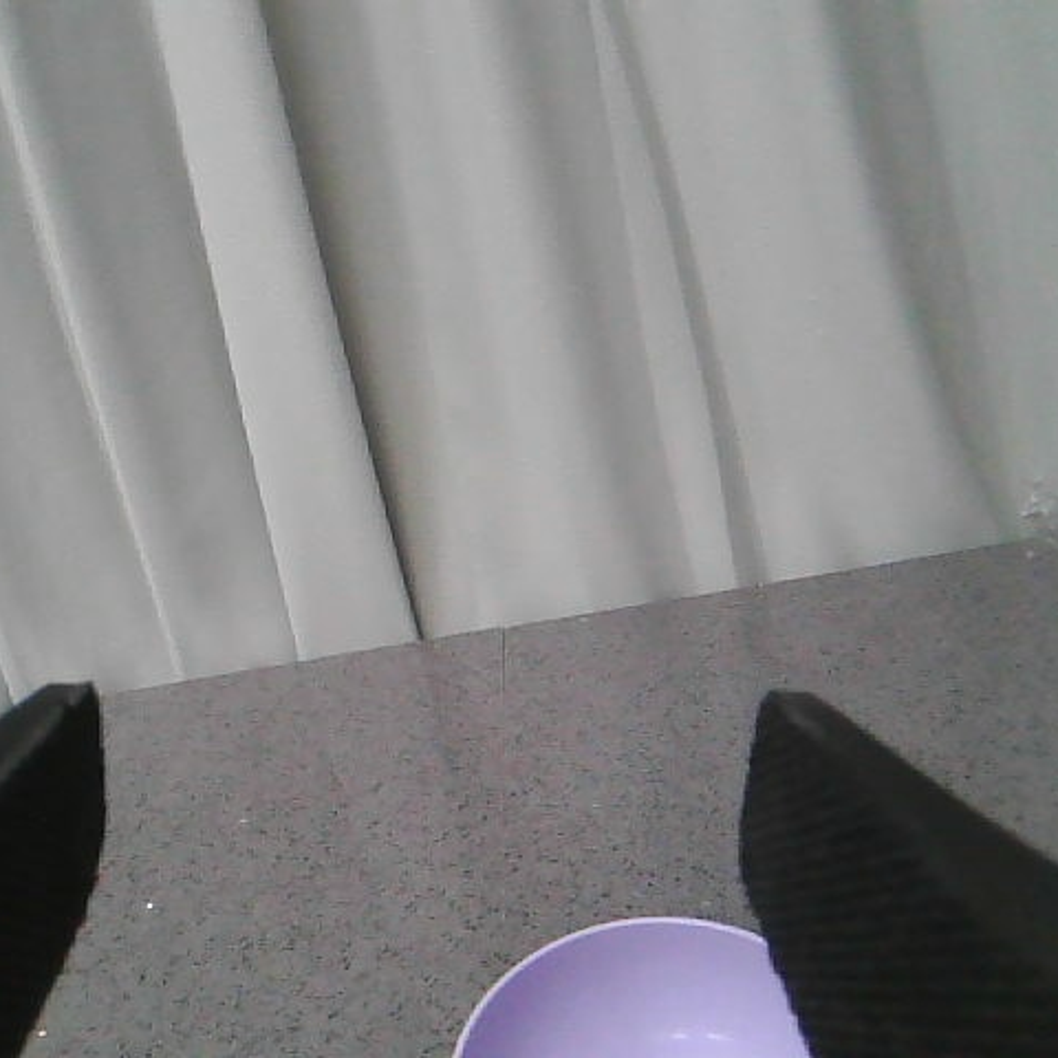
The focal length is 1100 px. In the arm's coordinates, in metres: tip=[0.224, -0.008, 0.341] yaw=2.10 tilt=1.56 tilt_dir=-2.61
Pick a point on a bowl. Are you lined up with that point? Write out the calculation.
Bowl: pixel (633, 986)
Where the gripper would land if lowered vertically: below the picture
Error right in the picture ≈ 0.017 m
Error up in the picture ≈ 0.208 m
Picture right, in the arm's axes = (cos(yaw), sin(yaw)) = (cos(2.10), sin(2.10)) = (-0.505, 0.863)
Picture up, in the arm's axes = (-sin(yaw), cos(yaw)) = (-0.863, -0.505)
Move = error right · picture right + error up · picture up = 0.017 · (-0.505, 0.863) + 0.208 · (-0.863, -0.505) = (-0.188, -0.090) m
Target = tip + move = (0.224, -0.008) + (-0.188, -0.090) = (0.036, -0.098) m
Distance to move = √((-0.188)² + (-0.090)²) = 0.208 m
Lined up (within 0.02 m)? 0.208 ≥ 0.02, so no
